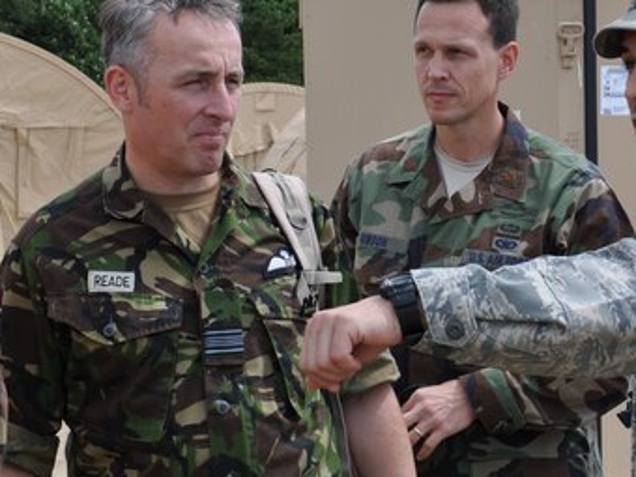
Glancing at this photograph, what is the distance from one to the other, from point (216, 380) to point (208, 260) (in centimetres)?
24

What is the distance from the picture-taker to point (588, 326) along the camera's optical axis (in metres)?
2.01

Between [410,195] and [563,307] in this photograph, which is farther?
[410,195]

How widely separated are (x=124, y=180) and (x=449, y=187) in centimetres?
92

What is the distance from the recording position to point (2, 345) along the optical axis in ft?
11.0

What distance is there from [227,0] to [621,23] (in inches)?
45.8

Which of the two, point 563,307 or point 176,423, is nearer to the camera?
point 563,307

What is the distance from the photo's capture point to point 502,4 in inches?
158

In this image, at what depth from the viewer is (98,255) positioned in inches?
130

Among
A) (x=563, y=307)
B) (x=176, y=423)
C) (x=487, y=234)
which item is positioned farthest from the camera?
(x=487, y=234)

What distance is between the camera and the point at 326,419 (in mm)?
3314

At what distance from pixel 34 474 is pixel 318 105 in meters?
4.49

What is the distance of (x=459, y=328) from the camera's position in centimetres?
200

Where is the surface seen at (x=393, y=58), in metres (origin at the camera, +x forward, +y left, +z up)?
(6.97, -0.31, 0.73)

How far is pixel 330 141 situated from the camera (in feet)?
24.7

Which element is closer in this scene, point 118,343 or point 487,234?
point 118,343

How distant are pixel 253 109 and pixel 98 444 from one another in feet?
53.7

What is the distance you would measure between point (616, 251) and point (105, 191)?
1483 millimetres

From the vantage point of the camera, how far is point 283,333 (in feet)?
10.8

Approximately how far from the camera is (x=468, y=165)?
13.1 feet

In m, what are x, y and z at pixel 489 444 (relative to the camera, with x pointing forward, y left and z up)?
(3.81, -0.38, -0.46)

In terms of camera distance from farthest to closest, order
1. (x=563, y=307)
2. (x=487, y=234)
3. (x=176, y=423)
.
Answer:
(x=487, y=234) > (x=176, y=423) > (x=563, y=307)

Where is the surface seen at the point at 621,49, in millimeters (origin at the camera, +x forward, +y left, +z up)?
(2551, -458, 285)
